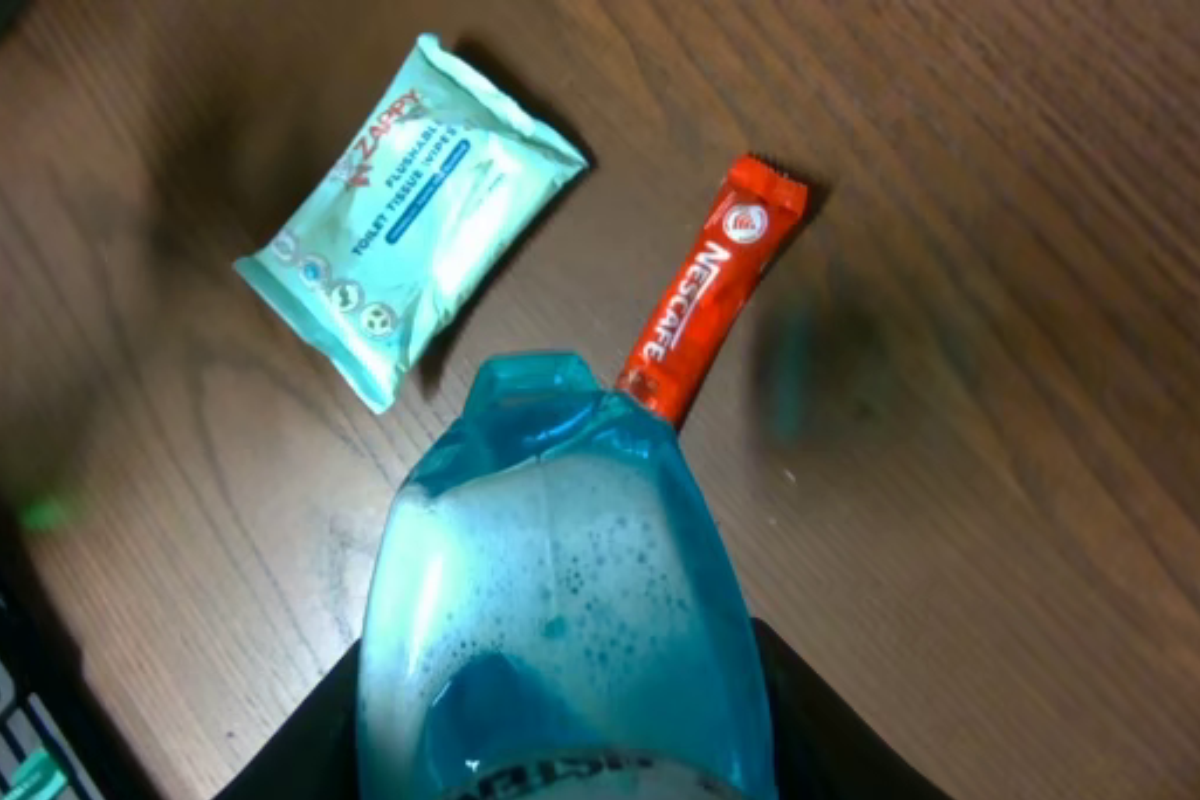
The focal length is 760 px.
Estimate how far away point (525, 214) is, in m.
0.28
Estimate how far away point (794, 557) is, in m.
0.28
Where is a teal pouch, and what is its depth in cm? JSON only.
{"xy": [452, 167], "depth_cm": 28.0}
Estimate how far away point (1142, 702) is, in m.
0.24
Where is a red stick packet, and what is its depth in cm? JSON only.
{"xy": [759, 207], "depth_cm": 26.4}
